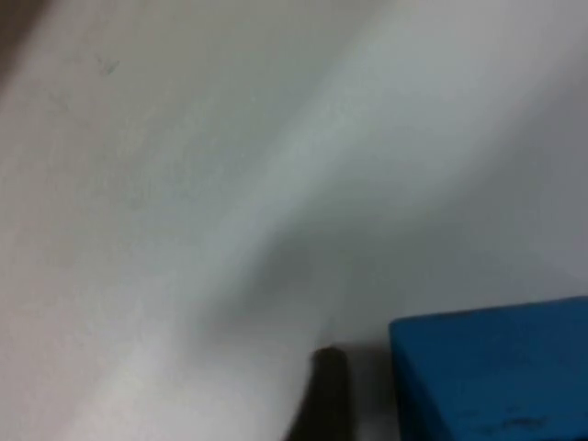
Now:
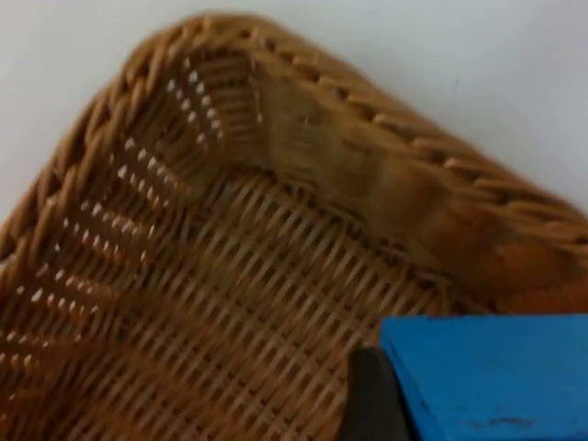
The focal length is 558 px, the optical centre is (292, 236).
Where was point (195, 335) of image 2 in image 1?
out of view
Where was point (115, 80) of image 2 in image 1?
out of view
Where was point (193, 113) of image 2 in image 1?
out of view
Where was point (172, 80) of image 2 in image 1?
out of view
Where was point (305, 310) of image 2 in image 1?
out of view
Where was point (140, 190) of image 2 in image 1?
out of view
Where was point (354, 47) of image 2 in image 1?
out of view
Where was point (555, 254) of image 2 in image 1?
out of view
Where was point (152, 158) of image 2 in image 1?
out of view
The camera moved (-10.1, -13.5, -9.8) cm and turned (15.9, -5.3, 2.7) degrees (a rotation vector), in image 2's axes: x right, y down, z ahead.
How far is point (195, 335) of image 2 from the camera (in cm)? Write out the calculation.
Same point in image 1: out of view, so can't triangulate
Depth ≈ 22.2 cm
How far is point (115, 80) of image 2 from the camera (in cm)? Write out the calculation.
Same point in image 1: out of view, so can't triangulate
Depth ≈ 18.2 cm
